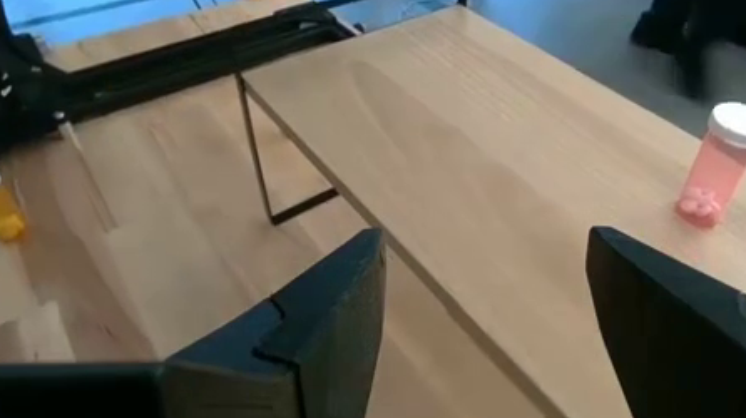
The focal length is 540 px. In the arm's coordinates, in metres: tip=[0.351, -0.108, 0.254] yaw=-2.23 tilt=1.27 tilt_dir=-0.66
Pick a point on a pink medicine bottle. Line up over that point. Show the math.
Pink medicine bottle: at (740, 124)
Going straight down, the gripper lands: below the image
Offset right in the image ≈ 0.124 m
Offset up in the image ≈ 0.128 m
Image right, in the arm's axes = (cos(yaw), sin(yaw)) = (cos(-2.23), sin(-2.23)) = (-0.612, -0.790)
Image up, in the arm's axes = (-sin(yaw), cos(yaw)) = (0.790, -0.612)
Move = offset right × image right + offset up × image up = 0.124 × (-0.612, -0.790) + 0.128 × (0.790, -0.612) = (0.025, -0.176) m
Target = tip + move = (0.351, -0.108) + (0.025, -0.176) = (0.376, -0.284) m
Length of the move = √(0.025² + (-0.176)²) = 0.178 m
Lined up before the move (within 0.02 m)? 0.178 ≥ 0.02, so no
